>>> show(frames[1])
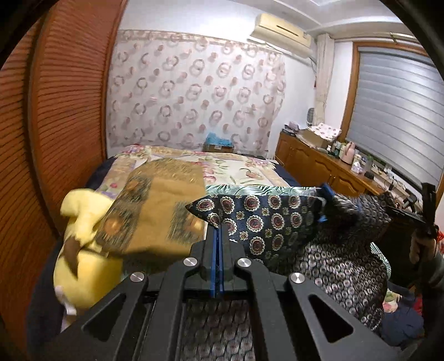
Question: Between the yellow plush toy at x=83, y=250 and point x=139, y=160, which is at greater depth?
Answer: point x=139, y=160

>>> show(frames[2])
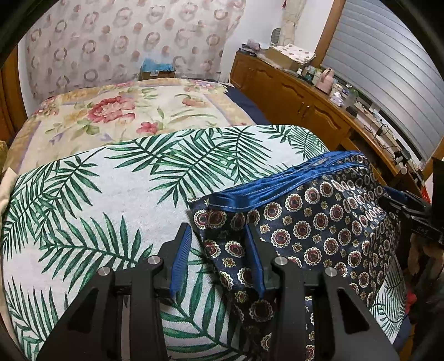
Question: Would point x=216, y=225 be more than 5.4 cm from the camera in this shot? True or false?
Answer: true

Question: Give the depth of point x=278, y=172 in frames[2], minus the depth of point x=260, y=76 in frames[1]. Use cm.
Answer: -155 cm

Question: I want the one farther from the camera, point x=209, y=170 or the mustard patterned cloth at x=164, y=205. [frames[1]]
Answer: point x=209, y=170

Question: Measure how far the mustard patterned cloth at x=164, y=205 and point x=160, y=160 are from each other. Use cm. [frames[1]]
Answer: about 17 cm

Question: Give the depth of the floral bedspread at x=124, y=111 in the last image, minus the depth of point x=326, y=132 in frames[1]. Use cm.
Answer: -103 cm

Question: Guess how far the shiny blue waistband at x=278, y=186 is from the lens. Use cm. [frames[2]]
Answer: about 13 cm

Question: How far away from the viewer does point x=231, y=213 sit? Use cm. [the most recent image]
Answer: about 12 cm

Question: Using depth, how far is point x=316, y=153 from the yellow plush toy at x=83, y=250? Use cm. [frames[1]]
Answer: about 196 cm

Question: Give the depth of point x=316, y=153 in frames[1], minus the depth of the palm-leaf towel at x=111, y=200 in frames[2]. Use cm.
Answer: 148 cm

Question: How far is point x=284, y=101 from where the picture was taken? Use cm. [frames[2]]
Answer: about 122 cm

